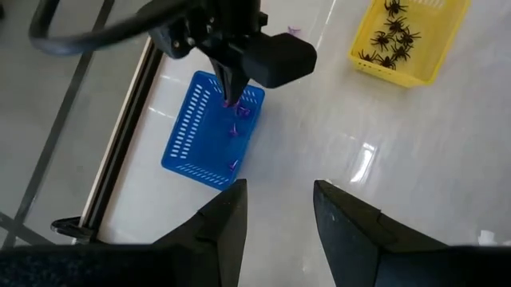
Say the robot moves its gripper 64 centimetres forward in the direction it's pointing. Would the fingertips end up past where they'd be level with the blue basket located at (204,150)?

yes

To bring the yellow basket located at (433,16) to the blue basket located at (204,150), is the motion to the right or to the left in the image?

left

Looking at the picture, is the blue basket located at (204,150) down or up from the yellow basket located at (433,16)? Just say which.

down

